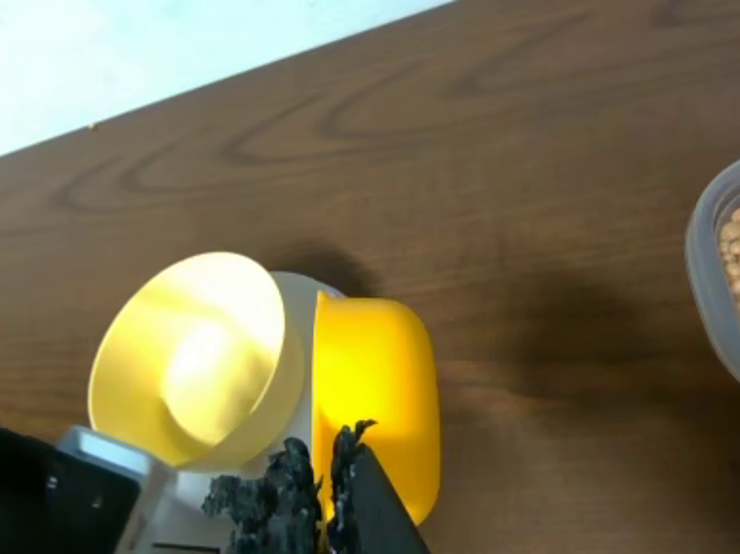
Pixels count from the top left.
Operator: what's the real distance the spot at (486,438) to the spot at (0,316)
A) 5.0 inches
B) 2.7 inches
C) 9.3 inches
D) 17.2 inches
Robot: D)
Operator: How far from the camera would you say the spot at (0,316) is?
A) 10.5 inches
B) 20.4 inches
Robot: B)
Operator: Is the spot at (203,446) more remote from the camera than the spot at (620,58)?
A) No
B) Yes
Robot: A)
